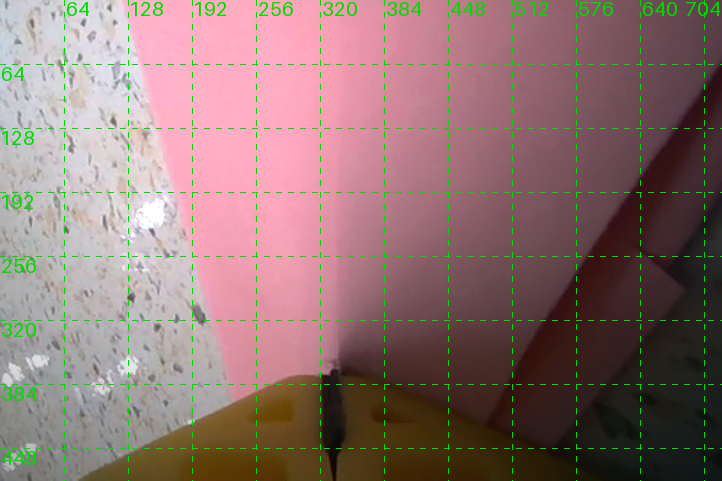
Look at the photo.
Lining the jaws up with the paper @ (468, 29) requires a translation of 0.01 m right and 0.05 m up.
